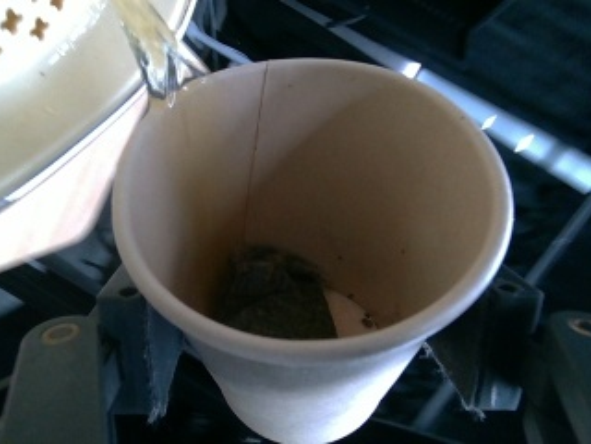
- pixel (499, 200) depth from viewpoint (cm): 7
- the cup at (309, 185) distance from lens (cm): 12
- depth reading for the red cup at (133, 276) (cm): Not visible
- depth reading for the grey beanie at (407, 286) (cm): Can't see any grey beanie
